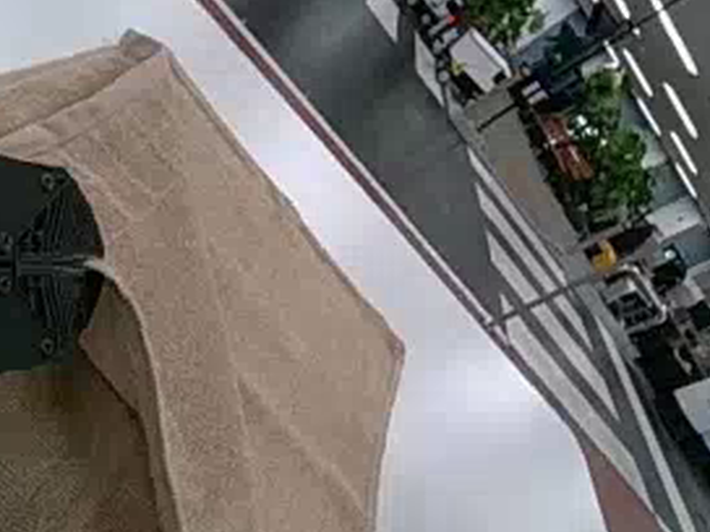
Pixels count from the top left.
Which is closer to where the photo was taken from, the surface at x=293, y=92 or the surface at x=489, y=233? -> The surface at x=293, y=92
Would the surface at x=139, y=19 be more than 10 inches from the camera in this shot? -> Yes
What distance is the surface at x=400, y=355 from the camera at? -> Approx. 20.6 inches
Let me know whether the surface at x=377, y=504 is farther from the camera than 8 inches. -> Yes
When you look at this photo, can you tell me which of the two, the surface at x=340, y=178 or the surface at x=277, y=267, is positioned farther away from the camera that took it? -> The surface at x=340, y=178
